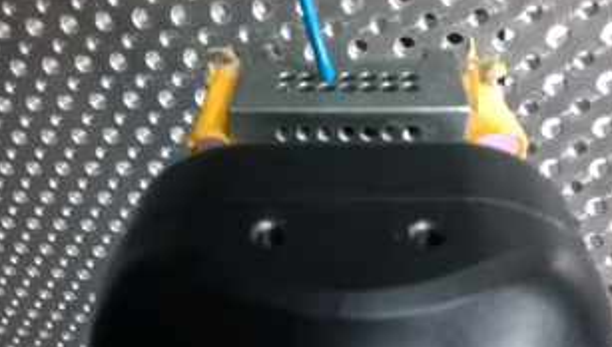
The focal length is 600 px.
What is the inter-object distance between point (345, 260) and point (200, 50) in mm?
225

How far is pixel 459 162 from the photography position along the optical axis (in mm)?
81

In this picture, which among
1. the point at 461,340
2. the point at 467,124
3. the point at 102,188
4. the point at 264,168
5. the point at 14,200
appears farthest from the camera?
the point at 14,200

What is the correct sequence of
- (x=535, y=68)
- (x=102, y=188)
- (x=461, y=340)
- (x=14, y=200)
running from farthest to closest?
1. (x=14, y=200)
2. (x=102, y=188)
3. (x=535, y=68)
4. (x=461, y=340)

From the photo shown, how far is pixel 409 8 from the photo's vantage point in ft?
0.79

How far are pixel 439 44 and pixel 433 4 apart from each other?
0.054 feet

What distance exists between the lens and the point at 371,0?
0.24 meters

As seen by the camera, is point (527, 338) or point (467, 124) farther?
point (467, 124)

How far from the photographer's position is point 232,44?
0.27m

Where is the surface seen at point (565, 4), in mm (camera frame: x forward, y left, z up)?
(225, -98, 64)

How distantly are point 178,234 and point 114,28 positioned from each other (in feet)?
0.77

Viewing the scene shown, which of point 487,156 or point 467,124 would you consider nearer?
point 487,156

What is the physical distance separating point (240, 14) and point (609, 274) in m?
0.20

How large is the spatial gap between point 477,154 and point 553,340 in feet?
0.09

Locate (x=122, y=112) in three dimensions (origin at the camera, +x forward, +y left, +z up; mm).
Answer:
(306, 92, 31)

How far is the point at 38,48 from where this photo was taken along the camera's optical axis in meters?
0.30

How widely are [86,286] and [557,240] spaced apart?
13.75 inches

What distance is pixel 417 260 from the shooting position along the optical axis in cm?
6.7

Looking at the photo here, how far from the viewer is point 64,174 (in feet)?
1.10

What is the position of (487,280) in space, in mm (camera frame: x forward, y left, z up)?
(65, -20, -12)

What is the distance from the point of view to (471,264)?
0.07 metres

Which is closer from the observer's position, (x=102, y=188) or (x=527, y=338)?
(x=527, y=338)

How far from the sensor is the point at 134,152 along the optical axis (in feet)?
1.04
